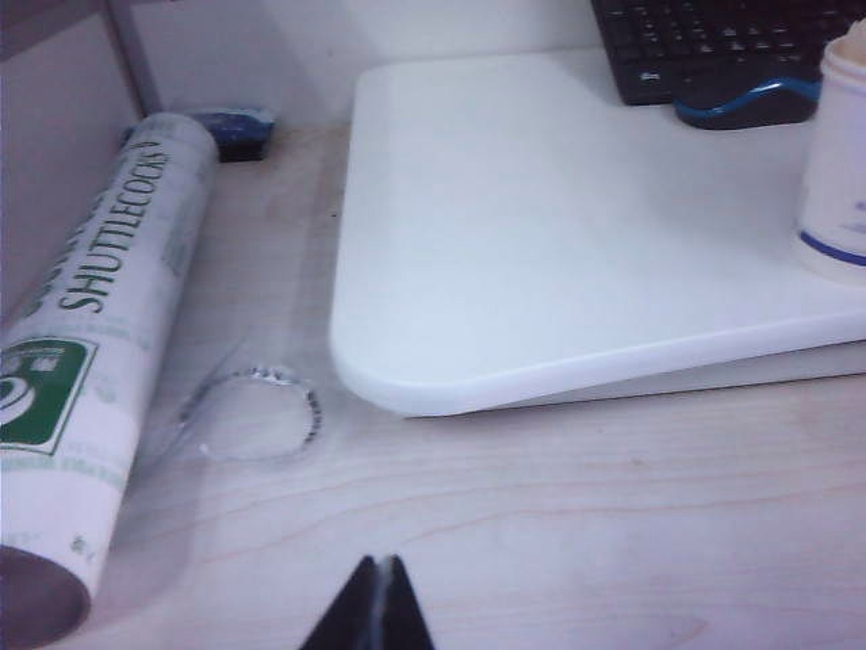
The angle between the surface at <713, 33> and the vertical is 71°.
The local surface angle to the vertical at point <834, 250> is 8°.
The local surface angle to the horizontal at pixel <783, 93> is 80°.
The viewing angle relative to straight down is 53°.
